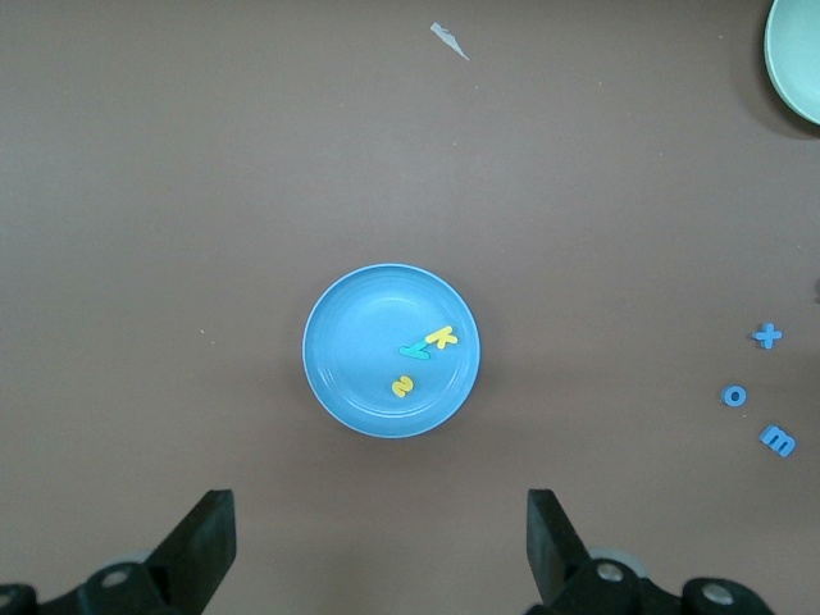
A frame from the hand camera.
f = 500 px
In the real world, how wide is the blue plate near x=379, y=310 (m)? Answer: The blue plate near x=379, y=310: about 0.197 m.
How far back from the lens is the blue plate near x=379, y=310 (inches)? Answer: 22.3 in, roughly.
